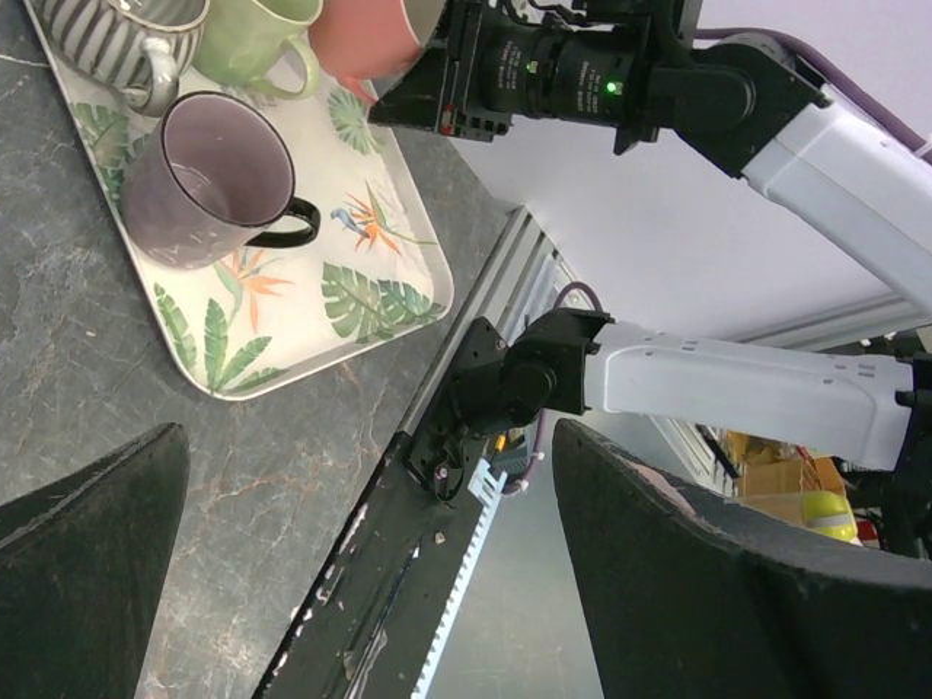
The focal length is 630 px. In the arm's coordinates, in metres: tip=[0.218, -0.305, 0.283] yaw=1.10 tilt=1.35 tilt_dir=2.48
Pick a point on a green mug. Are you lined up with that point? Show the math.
Green mug: at (248, 32)
Going straight down, the gripper lands at: (58, 536)
Offset right in the image ≈ 0.047 m
Offset up in the image ≈ 0.342 m
Image right, in the arm's axes = (cos(yaw), sin(yaw)) = (cos(1.10), sin(1.10)) = (0.454, 0.891)
Image up, in the arm's axes = (-sin(yaw), cos(yaw)) = (-0.891, 0.454)
Move = offset right · image right + offset up · image up = 0.047 · (0.454, 0.891) + 0.342 · (-0.891, 0.454) = (-0.283, 0.197) m
New position = tip + move = (0.218, -0.305) + (-0.283, 0.197) = (-0.065, -0.108) m
Distance to move = √((-0.283)² + 0.197²) = 0.345 m
Lined up (within 0.02 m)? 0.345 ≥ 0.02, so no
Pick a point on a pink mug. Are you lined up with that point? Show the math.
Pink mug: at (372, 35)
Going straight down, the gripper lands at: (58, 536)
Offset right in the image ≈ 0.127 m
Offset up in the image ≈ 0.361 m
Image right, in the arm's axes = (cos(yaw), sin(yaw)) = (cos(1.10), sin(1.10)) = (0.454, 0.891)
Image up, in the arm's axes = (-sin(yaw), cos(yaw)) = (-0.891, 0.454)
Move = offset right · image right + offset up · image up = 0.127 · (0.454, 0.891) + 0.361 · (-0.891, 0.454) = (-0.264, 0.277) m
New position = tip + move = (0.218, -0.305) + (-0.264, 0.277) = (-0.046, -0.028) m
Distance to move = √((-0.264)² + 0.277²) = 0.383 m
Lined up (within 0.02 m)? 0.383 ≥ 0.02, so no
